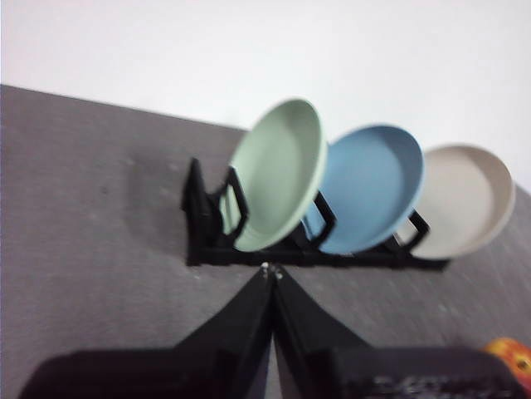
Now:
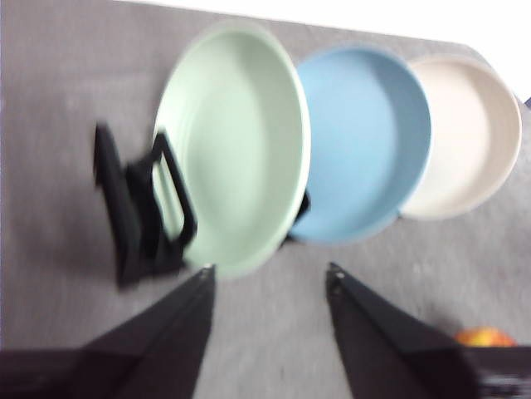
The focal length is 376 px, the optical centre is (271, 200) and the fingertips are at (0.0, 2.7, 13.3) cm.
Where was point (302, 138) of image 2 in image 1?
[319, 156]
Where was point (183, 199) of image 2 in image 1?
[241, 200]
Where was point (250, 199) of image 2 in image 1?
[285, 207]
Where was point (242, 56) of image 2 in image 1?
[291, 116]
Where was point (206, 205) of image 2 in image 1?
[256, 214]
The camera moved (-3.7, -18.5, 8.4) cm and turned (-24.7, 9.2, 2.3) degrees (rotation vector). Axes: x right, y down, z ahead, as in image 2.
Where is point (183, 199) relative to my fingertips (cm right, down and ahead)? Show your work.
Same point in image 1: (241, 200)
Lens distortion: small
With the camera's turn undone = (241, 200) rotated by (24.7, -9.2, -2.3) degrees = (168, 27)
Shift in y = 27 - 199 = -172 px
Pixels from centre = 27 - 200 = -173 px
Depth = (focal length * move down - pixels from centre * move ahead) / shift = (376 * (-18.5) - (-173) * 8.4) / (-172) = (-6956 - (-1453.2)) / (-172) = -5502.8 / (-172) = 32.0 cm
Right of the camera = (x - centre x) * depth / focal length = (183 - 271) * 32.0 / 376 = -7.5 cm
Down from the camera = (y - centre y) * depth / focal length = (199 - 200) * 32.0 / 376 = -0.1 cm
From the fingertips = (right, down, depth) - fingertips = (-7.5, -0.1, 32.0) - (0.0, 2.7, 13.3) = (-7.5, -2.8, 18.7) cm
Between the fingers? no
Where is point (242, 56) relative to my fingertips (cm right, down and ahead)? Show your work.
Same point in image 1: (291, 116)
Lens distortion: small
With the camera's turn undone = (291, 116) rotated by (24.7, -9.2, -2.3) degrees = (219, -87)
Shift in y = -87 - 56 = -143 px
Pixels from centre = -87 - 200 = -287 px
Depth = (focal length * move down - pixels from centre * move ahead) / shift = (376 * (-18.5) - (-287) * 8.4) / (-143) = (-6956 - (-2410.8)) / (-143) = -4545.2 / (-143) = 31.8 cm
Right of the camera = (x - centre x) * depth / focal length = (242 - 271) * 31.8 / 376 = -2.5 cm
Down from the camera = (y - centre y) * depth / focal length = (56 - 200) * 31.8 / 376 = -12.2 cm
From the fingertips = (right, down, depth) - fingertips = (-2.5, -12.2, 31.8) - (0.0, 2.7, 13.3) = (-2.5, -14.9, 18.5) cm
Between the fingers? no
